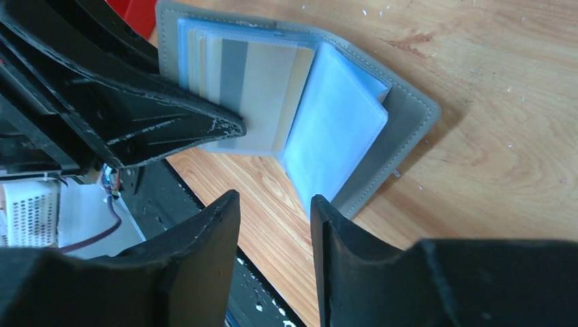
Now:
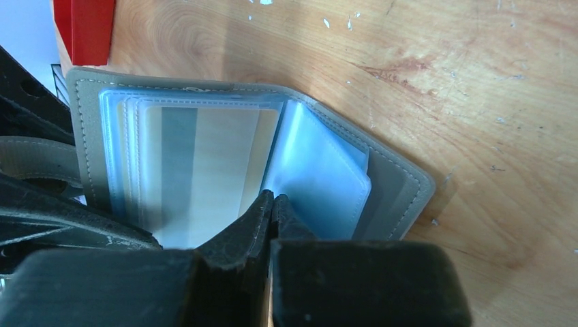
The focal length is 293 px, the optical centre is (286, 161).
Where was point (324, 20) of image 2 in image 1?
[363, 10]
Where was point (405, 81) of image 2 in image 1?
[415, 49]
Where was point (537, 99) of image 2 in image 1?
[492, 56]
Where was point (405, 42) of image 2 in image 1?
[417, 24]
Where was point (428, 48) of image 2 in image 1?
[431, 28]
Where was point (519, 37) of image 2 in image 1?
[484, 22]
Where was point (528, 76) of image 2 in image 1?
[488, 44]
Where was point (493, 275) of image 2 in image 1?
[462, 173]
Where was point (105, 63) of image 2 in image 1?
hidden
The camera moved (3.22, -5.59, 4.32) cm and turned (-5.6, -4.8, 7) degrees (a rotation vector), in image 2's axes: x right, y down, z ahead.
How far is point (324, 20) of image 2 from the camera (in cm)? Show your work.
In image 1: (363, 10)
Lens distortion: small
Corrected for the turn = (363, 10) rotated by (5.6, 4.8, -7) degrees = (373, -43)
Disparity in y = -43 - 20 = -63 px
Pixels from centre = -43 - 161 = -204 px
Depth = (focal length * move down - pixels from centre * move ahead) / disparity = (293 * (-5.59) - (-204) * 4.32) / (-63) = (-1637.87 - (-881.28)) / (-63) = -756.59 / (-63) = 12.0 cm
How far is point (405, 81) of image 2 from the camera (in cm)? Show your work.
In image 1: (415, 49)
Lens distortion: small
Corrected for the turn = (415, 49) rotated by (5.6, 4.8, -7) degrees = (434, -9)
Disparity in y = -9 - 81 = -90 px
Pixels from centre = -9 - 161 = -170 px
Depth = (focal length * move down - pixels from centre * move ahead) / disparity = (293 * (-5.59) - (-170) * 4.32) / (-90) = (-1637.87 - (-734.4)) / (-90) = -903.47 / (-90) = 10.0 cm
